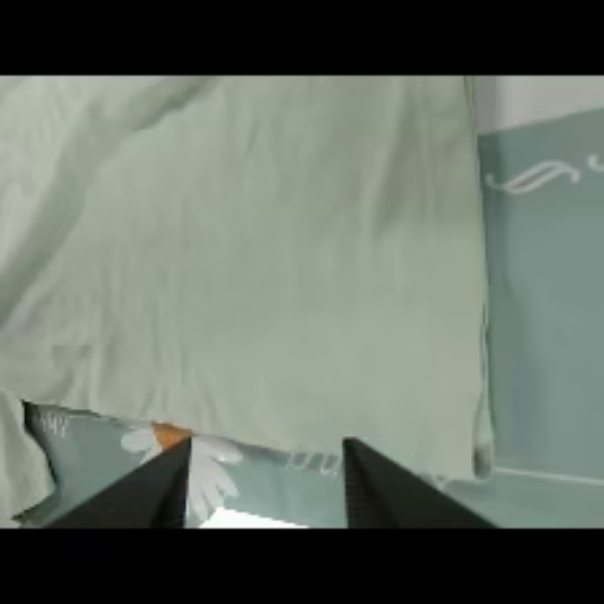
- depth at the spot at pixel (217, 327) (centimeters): 34.9
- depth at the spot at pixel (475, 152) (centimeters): 23.6
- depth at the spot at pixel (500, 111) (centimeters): 22.8
